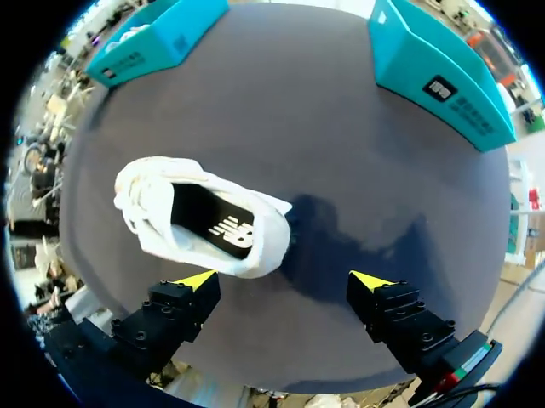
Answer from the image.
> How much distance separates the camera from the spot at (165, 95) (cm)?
Maybe 24.5 centimeters.
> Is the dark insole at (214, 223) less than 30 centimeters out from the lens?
yes
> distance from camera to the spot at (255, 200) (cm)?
About 14.8 centimeters from the camera.
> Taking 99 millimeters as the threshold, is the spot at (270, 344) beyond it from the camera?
yes
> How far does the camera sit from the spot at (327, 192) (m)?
0.236 meters from the camera.
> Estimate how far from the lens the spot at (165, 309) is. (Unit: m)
Looks like 0.060 meters.
